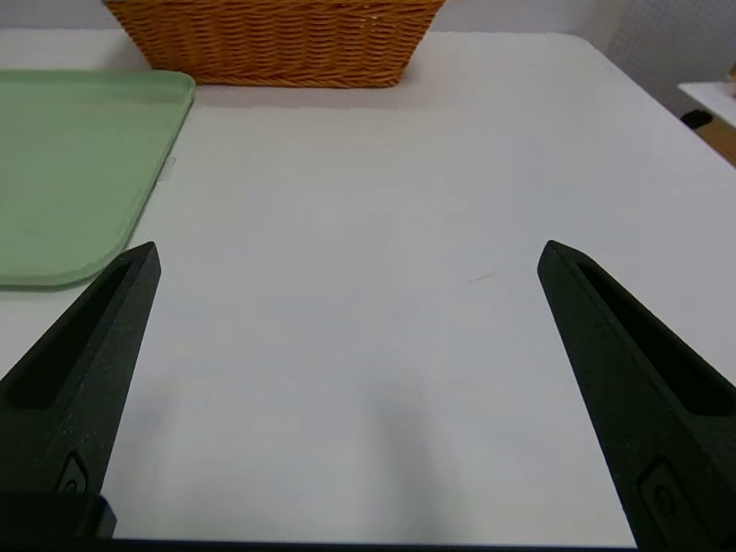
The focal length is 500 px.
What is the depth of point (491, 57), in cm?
50.8
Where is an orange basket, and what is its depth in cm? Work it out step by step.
Location: (261, 43)
Edge pixels: (136, 44), (417, 44)
Size in pixels = 417 - 136 = 281 px
True size ~ 23.2 cm
Distance from the camera = focal length * true size / size in pixels = 500 * 23.2 / 281 = 41.3 cm
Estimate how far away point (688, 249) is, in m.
0.280
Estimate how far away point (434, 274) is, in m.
0.262
